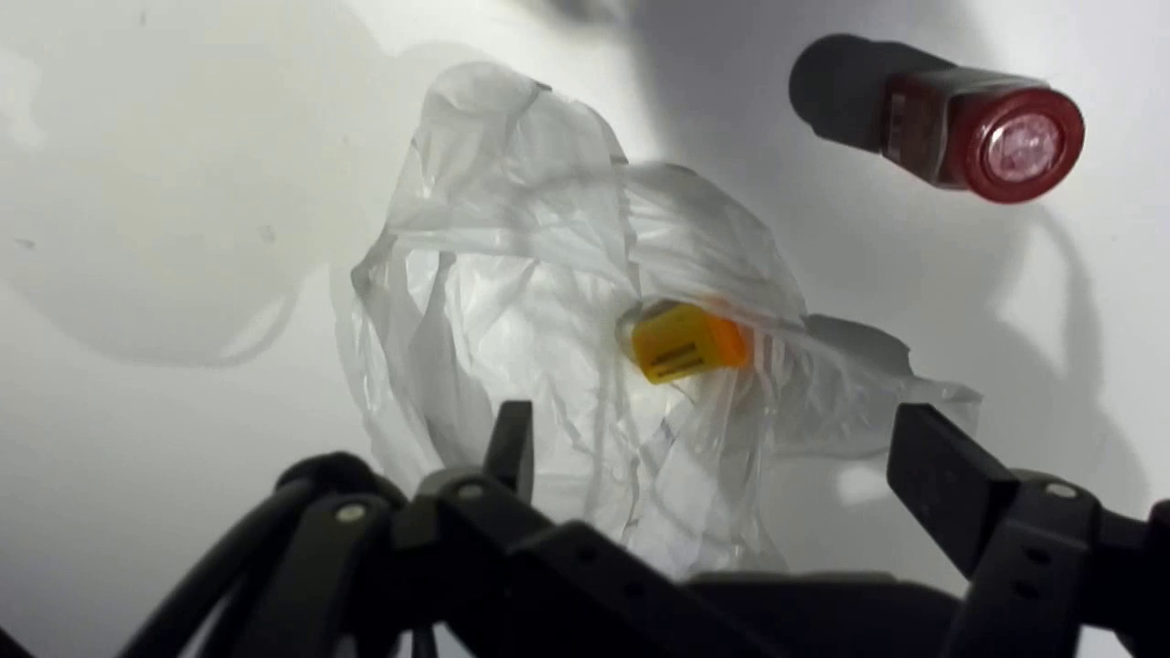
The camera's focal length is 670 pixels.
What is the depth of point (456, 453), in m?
0.436
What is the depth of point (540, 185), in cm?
31.6
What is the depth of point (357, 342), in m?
0.446
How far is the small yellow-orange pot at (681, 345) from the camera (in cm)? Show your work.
Real size ~ 6.6 cm
Edge pixels: (632, 349), (741, 329)
Size in the image = sqrt((741 - 632)**2 + (349 - 329)**2) = 111 px
Distance from the camera = focal length * real size / size in the image = 670 * 6.6 / 111 = 39.8 cm
